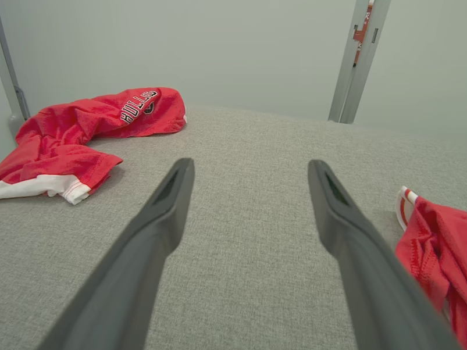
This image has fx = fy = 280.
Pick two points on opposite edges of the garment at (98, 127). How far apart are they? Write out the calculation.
Actual size ~ 22.3 cm
Endpoints: (1, 198), (153, 88)
Apparent size = sqrt((153 - 1)**2 + (198 - 88)**2) = 188 px
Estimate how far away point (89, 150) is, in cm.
32.2
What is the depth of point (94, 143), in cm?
38.9
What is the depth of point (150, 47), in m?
0.80
